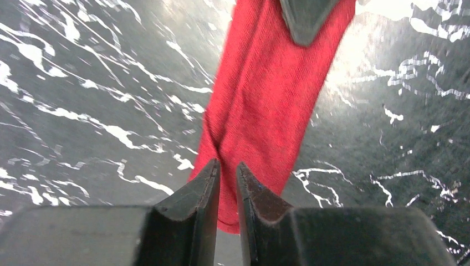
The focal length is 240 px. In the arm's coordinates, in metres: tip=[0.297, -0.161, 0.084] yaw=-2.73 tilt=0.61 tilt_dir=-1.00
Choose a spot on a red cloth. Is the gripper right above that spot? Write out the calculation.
Red cloth: at (271, 73)
Going straight down, the gripper lands at: (233, 141)
Offset right in the picture ~ 0.029 m
Offset up in the picture ~ 0.053 m
Picture right, in the arm's axes = (cos(yaw), sin(yaw)) = (cos(-2.73), sin(-2.73)) = (-0.916, -0.400)
Picture up, in the arm's axes = (-sin(yaw), cos(yaw)) = (0.400, -0.916)
Move = offset right * picture right + offset up * picture up = 0.029 * (-0.916, -0.400) + 0.053 * (0.400, -0.916) = (-0.005, -0.060) m
Goal = tip + move = (0.297, -0.161) + (-0.005, -0.060) = (0.292, -0.221) m
Distance to move = sqrt((-0.005)**2 + (-0.060)**2) = 0.060 m
Lined up (within 0.02 m)? 0.060 >= 0.02, so no
